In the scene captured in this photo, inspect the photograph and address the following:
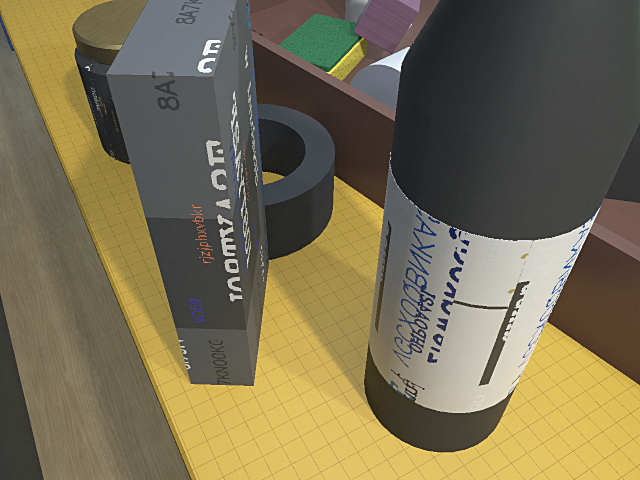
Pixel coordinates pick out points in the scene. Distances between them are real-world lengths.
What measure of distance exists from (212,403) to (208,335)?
0.048 meters

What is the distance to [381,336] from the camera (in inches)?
10.31

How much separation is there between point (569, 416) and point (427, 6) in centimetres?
50.2

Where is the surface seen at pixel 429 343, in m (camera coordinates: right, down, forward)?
(0.044, 0.042, 0.234)

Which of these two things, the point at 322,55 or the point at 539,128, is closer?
the point at 539,128

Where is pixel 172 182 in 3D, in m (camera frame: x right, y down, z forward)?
(-0.055, -0.021, 0.217)

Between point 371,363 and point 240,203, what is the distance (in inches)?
4.11

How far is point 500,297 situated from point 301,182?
0.608 feet

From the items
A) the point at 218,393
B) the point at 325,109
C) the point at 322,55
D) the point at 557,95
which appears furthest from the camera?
the point at 322,55

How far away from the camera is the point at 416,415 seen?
0.897 feet

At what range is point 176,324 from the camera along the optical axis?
279 millimetres

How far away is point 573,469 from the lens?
28.6 cm

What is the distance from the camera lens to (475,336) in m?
0.222

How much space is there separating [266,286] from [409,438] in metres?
0.130

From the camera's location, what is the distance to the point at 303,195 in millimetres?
360

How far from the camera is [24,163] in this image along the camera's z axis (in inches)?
67.27

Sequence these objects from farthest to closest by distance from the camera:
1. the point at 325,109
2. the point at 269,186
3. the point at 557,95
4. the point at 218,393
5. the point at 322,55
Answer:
the point at 322,55, the point at 325,109, the point at 269,186, the point at 218,393, the point at 557,95

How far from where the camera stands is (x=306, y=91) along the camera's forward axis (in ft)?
1.385

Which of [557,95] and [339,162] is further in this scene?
[339,162]

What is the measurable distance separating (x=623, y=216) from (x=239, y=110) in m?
0.304

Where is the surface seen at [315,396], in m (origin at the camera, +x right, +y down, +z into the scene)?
(-0.002, 0.084, 0.313)

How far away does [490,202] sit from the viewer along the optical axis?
177mm
